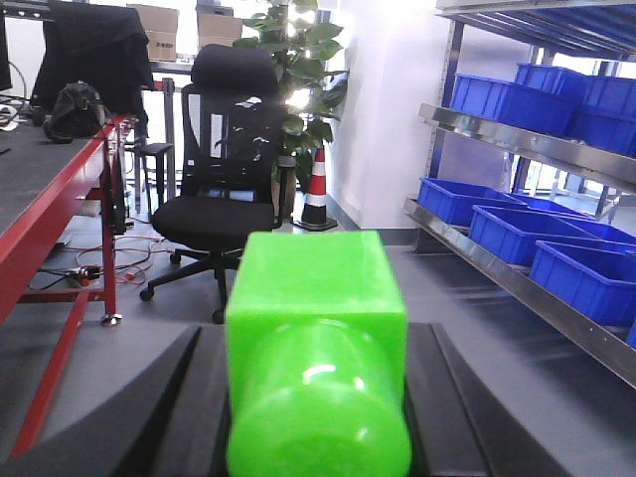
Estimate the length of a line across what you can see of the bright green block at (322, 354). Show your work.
Actual size ≈ 3.2 cm
Edges: (228, 356), (405, 353)
Apparent size = √((405 − 228)² + (356 − 353)²) = 177 px
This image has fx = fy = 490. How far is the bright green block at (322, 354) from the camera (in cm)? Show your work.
Distance from the camera = focal length × actual size ÷ apparent size = 490 × 3.2 ÷ 177 = 8.9 cm
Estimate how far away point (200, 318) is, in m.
2.061
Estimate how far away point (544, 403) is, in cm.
178.4
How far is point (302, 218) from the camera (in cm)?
312.7
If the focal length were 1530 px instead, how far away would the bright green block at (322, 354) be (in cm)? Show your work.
Distance from the camera = focal length × actual size ÷ apparent size = 1530 × 3.2 ÷ 177 = 27.7 cm
